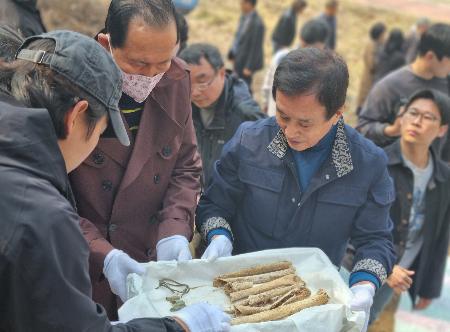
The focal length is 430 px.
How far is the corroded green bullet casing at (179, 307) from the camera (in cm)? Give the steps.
Opposite edges: (170, 308), (186, 305)
True size ≈ 6.3 cm
Size in pixels = √((186 − 170)² + (308 − 305)²) = 16 px
Depth = focal length × true size / size in pixels = 430 × 6.3 / 16 = 169.3 cm
